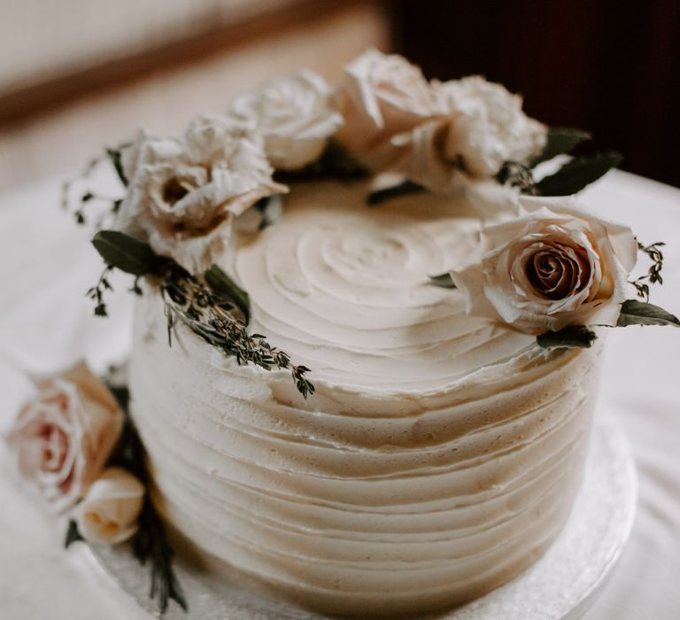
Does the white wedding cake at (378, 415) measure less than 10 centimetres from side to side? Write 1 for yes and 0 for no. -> 0
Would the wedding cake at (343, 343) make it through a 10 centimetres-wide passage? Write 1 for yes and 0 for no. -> 0
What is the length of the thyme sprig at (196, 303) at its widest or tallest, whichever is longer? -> 11.1 centimetres
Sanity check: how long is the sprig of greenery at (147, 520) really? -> 10.7 centimetres
